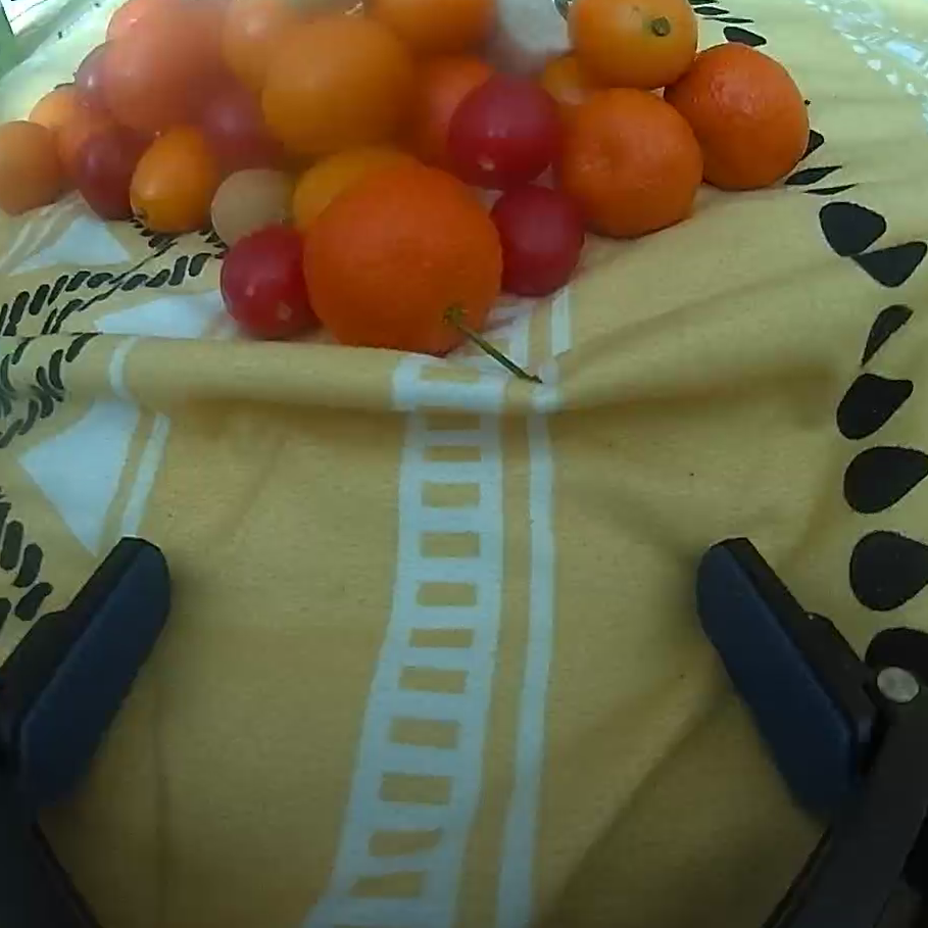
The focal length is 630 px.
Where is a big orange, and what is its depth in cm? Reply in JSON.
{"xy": [400, 256], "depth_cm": 11.2}
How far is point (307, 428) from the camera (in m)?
0.109
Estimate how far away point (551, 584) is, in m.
0.087
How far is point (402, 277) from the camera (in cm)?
11.2
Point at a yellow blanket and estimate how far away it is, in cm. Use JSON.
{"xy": [434, 773], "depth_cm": 6.9}
